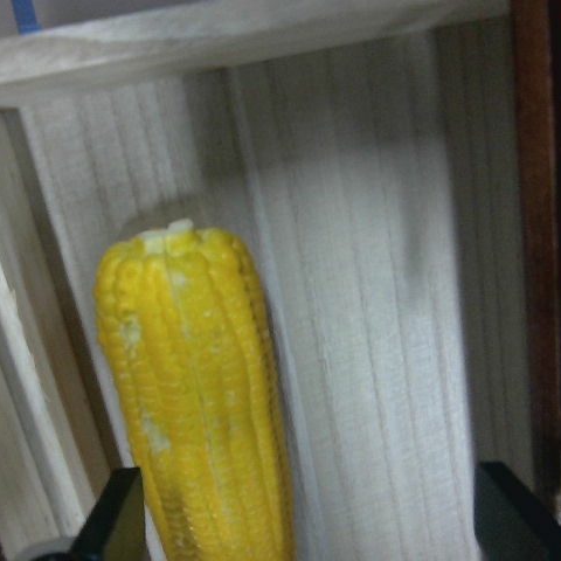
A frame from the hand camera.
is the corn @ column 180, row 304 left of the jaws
Yes
